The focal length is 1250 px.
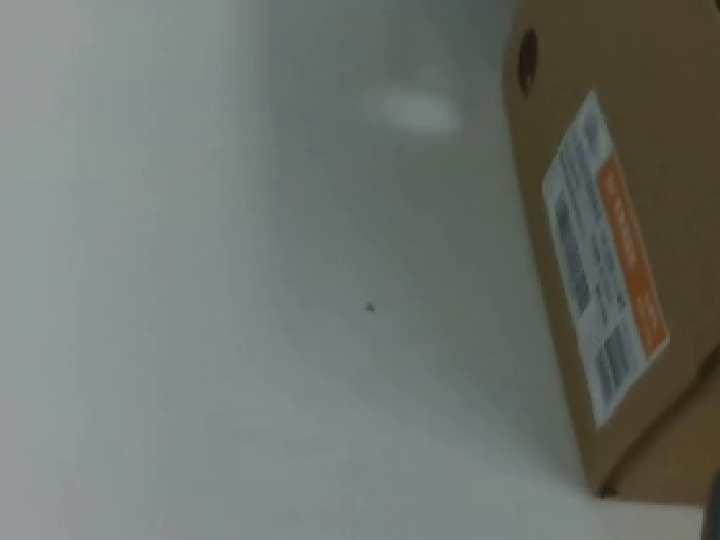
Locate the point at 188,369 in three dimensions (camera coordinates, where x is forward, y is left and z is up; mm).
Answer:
(382, 53, -31)

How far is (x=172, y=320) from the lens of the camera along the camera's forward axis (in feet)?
1.288

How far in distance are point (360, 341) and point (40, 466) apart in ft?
0.367

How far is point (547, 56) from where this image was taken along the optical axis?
45.9 cm

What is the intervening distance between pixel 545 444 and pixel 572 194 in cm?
8.5

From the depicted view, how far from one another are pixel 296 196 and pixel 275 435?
0.102m

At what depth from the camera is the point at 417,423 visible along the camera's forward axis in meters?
0.390

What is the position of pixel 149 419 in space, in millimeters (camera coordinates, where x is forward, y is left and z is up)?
(367, 62, -44)

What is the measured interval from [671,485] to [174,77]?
23.0 cm

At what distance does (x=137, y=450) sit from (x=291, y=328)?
6.9 centimetres

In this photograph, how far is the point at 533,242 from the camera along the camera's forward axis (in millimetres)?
454

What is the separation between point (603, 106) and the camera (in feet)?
1.334

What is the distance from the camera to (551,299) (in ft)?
1.413

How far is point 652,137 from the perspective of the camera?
0.372 metres

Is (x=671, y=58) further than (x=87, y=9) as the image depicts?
No

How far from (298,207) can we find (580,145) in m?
0.099

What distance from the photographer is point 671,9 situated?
0.373 metres

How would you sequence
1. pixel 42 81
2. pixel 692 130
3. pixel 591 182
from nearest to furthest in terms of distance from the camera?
1. pixel 692 130
2. pixel 591 182
3. pixel 42 81

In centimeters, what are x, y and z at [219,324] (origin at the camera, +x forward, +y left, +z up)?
(39.7, 4.5, -1.7)

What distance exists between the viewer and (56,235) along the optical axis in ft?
1.322

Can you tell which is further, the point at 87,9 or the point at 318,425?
the point at 87,9

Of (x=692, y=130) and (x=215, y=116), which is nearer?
(x=692, y=130)

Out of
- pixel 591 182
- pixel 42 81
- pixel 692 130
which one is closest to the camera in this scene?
pixel 692 130
